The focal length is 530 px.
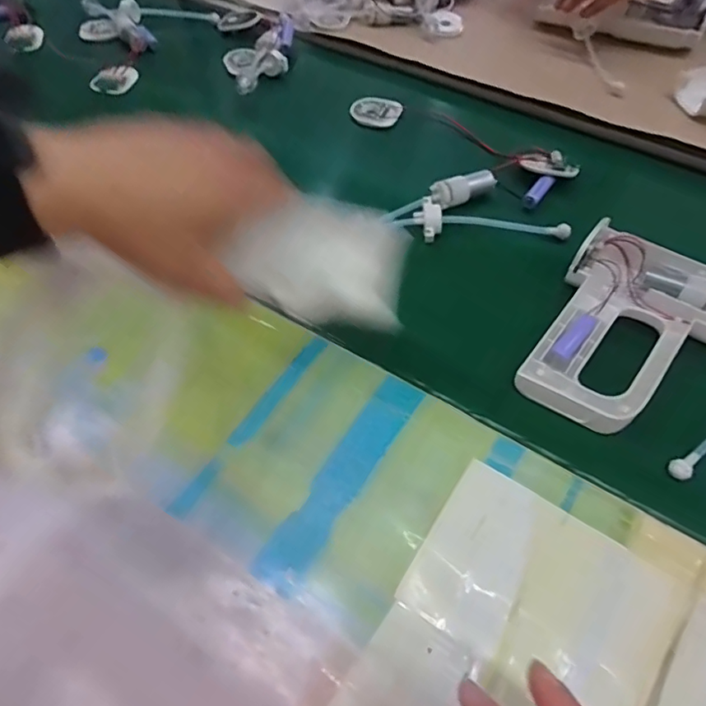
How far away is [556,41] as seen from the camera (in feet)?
2.31

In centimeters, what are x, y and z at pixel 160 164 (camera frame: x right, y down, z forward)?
(-9.3, -9.2, 25.7)

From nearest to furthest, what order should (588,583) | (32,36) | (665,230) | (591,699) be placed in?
(591,699), (588,583), (665,230), (32,36)

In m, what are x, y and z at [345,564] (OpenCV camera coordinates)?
(-0.005, 0.132, 0.332)

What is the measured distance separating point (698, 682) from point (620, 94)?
60.3cm

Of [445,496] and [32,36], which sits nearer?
[445,496]

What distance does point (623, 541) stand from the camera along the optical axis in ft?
1.10

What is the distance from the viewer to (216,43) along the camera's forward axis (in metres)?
0.76

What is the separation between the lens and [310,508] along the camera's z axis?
0.35 metres

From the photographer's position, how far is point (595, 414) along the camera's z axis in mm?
380

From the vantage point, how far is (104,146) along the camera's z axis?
23.3 centimetres

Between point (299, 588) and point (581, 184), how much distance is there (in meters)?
0.47

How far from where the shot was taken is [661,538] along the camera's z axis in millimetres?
336

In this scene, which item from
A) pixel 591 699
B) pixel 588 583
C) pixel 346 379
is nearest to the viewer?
pixel 591 699

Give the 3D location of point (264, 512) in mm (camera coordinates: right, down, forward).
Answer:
(-59, 106, 352)

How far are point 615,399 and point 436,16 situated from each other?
0.60 meters

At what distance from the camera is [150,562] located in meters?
0.33

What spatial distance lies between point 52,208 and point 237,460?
0.675 feet

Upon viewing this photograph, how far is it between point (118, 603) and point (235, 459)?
0.360 feet

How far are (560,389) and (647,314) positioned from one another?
4.07 inches

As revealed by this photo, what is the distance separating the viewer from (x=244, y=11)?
2.472 ft

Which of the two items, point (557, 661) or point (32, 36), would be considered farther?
point (32, 36)

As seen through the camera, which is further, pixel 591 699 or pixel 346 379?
pixel 346 379
